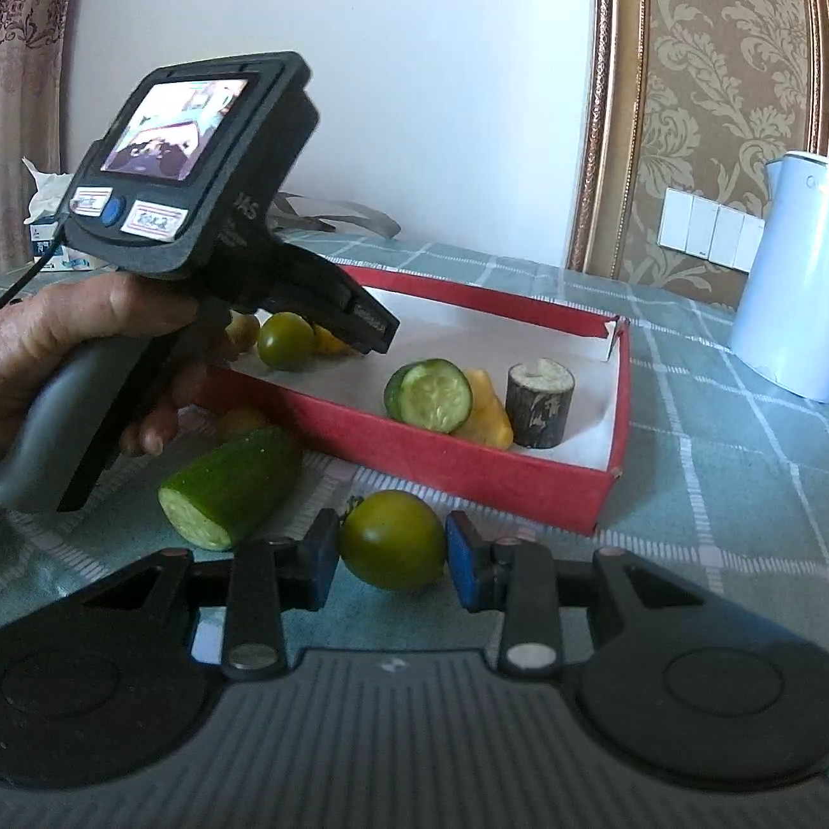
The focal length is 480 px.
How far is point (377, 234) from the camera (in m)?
0.669
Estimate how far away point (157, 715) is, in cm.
4.1
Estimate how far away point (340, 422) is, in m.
0.209
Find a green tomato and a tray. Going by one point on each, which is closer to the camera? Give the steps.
Green tomato: pixel (393, 536), depth ~ 13.1 cm
Tray: pixel (471, 326), depth ~ 36.0 cm
Comparison: 13.1 < 36.0
Closer to the camera: green tomato
